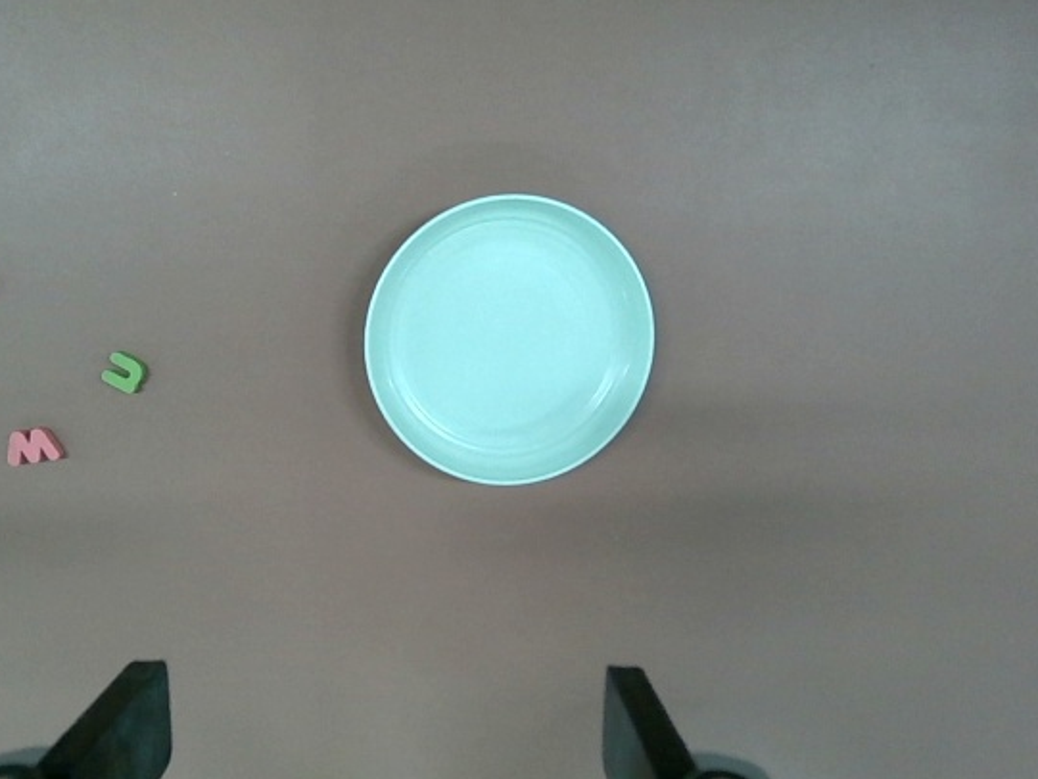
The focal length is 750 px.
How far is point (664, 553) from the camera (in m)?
0.574
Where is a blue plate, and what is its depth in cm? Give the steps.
Location: (511, 319)
Endpoints: (444, 471), (574, 210)
Size in the image = √((574 − 444)² + (471 − 210)²) = 292 px
True size ≈ 19.8 cm
Depth = focal length × true size / size in the image = 750 × 19.8 / 292 = 50.9 cm
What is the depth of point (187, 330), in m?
0.513
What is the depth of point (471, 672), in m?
0.588
